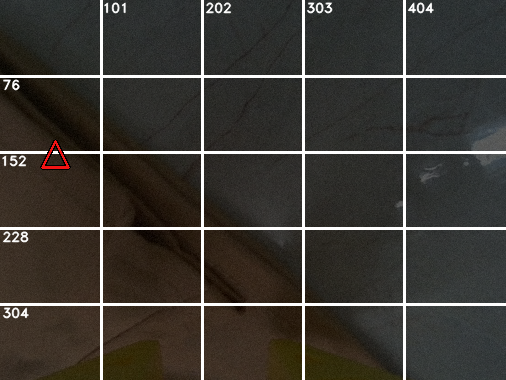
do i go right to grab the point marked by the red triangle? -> No
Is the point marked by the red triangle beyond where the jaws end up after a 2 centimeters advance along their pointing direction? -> No
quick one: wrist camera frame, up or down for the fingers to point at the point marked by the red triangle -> Up
